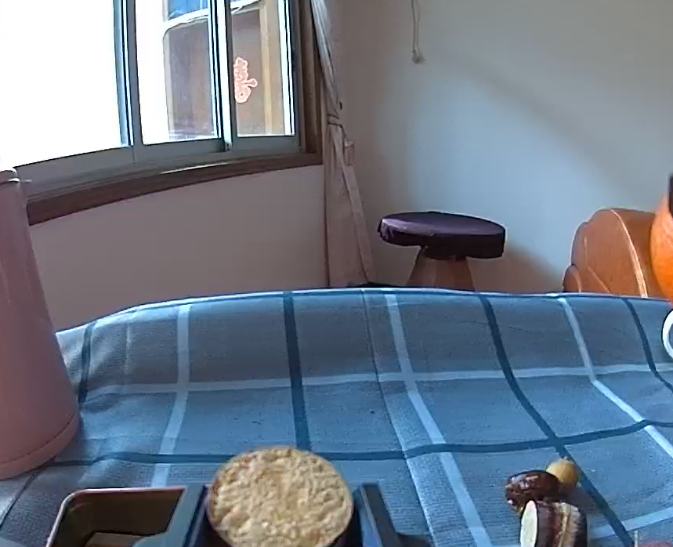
Estimate depth: the spot at (410, 27). Answer in metres.
=> 2.41 metres
How far away from the viewer does the spot at (598, 168) sit, in metres?
=> 2.26 metres
How far from the camera would you say the spot at (273, 41) is, in metres?
=> 2.20 metres
How far off is the spot at (325, 224) from whoever took this picture, in metres?
=> 2.57 metres
Find the distance between the spot at (553, 204) and the camera. Answer in metres.
=> 2.40 metres
